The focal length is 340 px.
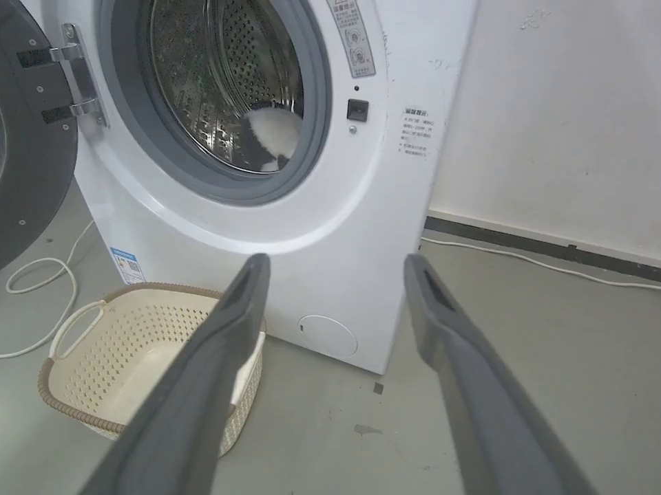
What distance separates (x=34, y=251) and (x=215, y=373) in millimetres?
1139

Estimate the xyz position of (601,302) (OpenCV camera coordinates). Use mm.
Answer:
(660, 134, 809)

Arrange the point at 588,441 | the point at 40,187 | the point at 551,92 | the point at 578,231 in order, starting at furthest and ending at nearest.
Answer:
1. the point at 578,231
2. the point at 551,92
3. the point at 588,441
4. the point at 40,187

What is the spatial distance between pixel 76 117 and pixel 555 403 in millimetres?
939

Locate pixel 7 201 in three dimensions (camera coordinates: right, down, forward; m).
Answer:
(-0.443, -0.063, 0.442)

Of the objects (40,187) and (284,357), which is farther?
(284,357)

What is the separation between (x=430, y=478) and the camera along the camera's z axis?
1.690ft

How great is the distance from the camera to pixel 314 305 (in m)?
0.562

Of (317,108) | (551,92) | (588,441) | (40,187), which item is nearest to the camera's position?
(317,108)

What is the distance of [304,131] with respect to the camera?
1.315 feet

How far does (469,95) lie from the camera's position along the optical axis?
2.529 feet

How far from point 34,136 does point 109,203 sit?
0.178m

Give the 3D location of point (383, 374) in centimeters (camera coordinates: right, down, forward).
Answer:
(9.6, 23.4, 62.1)

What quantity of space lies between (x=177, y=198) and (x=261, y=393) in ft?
1.235

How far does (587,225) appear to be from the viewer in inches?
33.05

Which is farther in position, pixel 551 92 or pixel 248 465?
pixel 551 92

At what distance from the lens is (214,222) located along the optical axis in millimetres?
555

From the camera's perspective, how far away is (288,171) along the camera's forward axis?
44.1cm

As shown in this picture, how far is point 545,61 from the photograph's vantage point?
686mm

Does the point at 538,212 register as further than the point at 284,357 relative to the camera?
Yes

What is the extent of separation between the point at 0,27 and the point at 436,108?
0.510m

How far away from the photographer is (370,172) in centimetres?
39.5

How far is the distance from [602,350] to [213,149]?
0.894 meters
